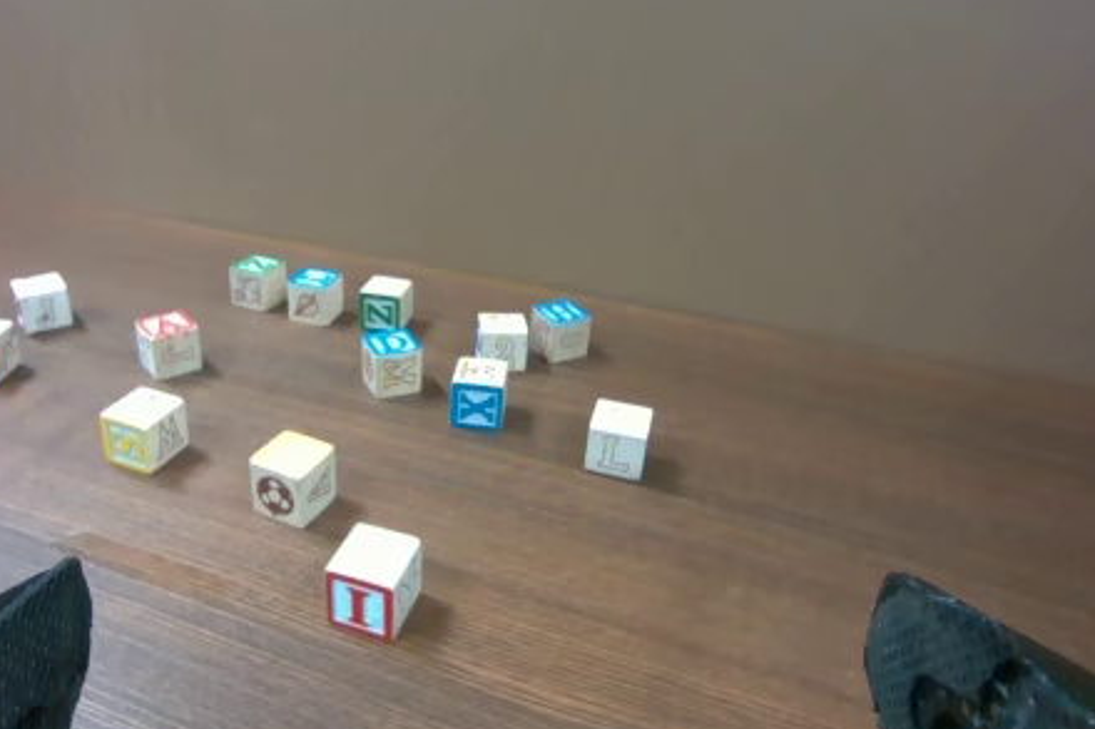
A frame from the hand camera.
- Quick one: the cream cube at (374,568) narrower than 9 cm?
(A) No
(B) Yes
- B
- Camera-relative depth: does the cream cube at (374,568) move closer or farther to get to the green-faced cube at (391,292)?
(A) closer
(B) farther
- B
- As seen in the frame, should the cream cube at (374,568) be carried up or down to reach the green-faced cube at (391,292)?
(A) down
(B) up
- B
